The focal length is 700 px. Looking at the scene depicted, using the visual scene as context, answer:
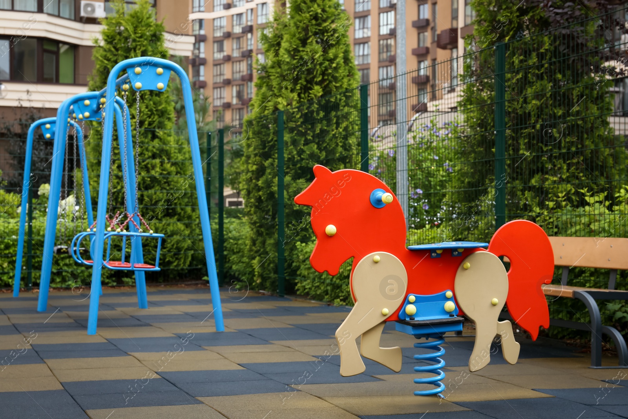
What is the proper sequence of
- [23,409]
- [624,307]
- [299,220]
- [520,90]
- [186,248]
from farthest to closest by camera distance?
1. [186,248]
2. [299,220]
3. [520,90]
4. [624,307]
5. [23,409]

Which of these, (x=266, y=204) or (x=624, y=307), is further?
(x=266, y=204)

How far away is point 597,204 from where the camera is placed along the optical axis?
586 cm

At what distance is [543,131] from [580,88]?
50 centimetres

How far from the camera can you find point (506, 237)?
4.29 metres

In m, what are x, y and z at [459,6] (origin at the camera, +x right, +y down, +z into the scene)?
(8.38, -11.66, 40.19)

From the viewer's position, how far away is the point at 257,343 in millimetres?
6348

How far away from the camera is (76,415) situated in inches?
144

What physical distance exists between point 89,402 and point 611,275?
401 cm

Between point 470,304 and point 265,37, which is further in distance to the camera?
point 265,37

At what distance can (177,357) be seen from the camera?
5547mm

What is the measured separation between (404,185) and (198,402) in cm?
457

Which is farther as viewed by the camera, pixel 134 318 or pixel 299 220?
pixel 299 220

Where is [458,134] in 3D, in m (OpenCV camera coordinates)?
(1.49, -0.77, 7.20)

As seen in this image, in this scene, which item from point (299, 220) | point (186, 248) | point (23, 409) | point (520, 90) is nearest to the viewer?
point (23, 409)

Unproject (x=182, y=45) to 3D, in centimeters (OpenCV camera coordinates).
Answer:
(-571, -709, 3031)

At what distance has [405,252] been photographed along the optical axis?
4.12 m

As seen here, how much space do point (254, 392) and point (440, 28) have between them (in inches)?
1899

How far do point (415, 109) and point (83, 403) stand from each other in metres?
4.56

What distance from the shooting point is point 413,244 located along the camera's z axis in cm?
791

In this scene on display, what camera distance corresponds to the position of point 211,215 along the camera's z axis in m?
12.8

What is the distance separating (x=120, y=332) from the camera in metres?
6.98

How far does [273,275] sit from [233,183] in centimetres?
244
